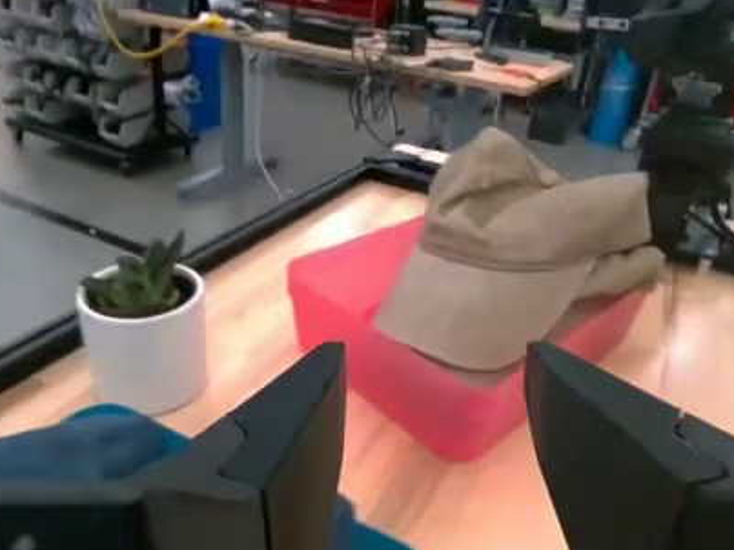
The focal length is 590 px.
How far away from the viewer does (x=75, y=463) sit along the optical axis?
25.3cm

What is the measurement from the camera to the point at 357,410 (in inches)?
15.93

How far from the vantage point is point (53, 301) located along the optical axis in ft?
6.57

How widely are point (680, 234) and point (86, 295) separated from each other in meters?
0.59

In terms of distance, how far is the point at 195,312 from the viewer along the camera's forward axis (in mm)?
378

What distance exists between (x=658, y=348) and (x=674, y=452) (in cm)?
48.7

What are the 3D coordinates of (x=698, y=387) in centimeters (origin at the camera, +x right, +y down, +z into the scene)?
(26.2, 8.9, 45.6)

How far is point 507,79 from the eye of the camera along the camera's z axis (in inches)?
77.57

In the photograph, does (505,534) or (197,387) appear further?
(197,387)

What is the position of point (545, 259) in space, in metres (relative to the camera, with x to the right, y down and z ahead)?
(0.126, -0.011, 0.413)

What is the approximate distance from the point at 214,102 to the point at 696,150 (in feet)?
11.81

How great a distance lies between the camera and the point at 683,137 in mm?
581

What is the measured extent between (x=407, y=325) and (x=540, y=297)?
0.10m

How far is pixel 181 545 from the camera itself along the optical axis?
0.04 meters

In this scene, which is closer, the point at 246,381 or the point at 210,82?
the point at 246,381

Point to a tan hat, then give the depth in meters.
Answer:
(527,254), 0.409 meters

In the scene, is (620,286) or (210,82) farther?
(210,82)

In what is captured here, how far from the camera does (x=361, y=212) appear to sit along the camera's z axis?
70.6 cm
